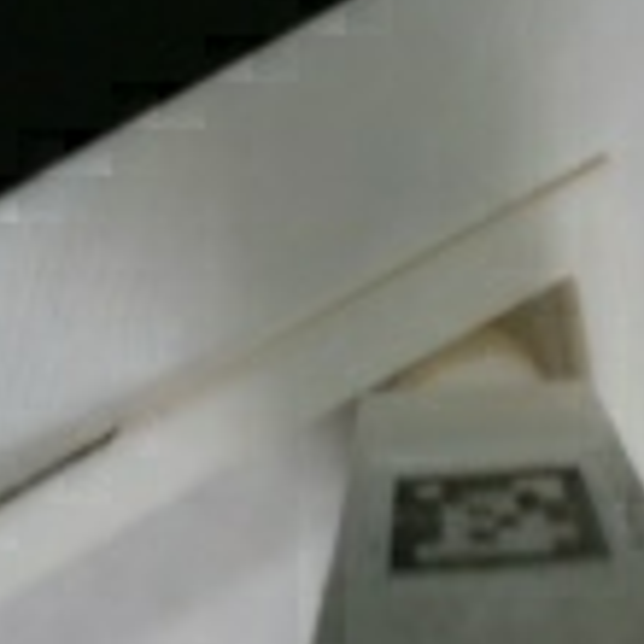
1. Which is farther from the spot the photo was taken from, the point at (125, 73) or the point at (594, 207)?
The point at (125, 73)
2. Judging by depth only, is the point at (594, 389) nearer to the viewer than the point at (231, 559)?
Yep
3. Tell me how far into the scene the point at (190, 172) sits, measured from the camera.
121 millimeters
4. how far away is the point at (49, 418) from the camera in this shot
127 millimeters
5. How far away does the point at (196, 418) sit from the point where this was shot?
124 millimeters
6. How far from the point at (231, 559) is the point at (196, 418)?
32 millimeters
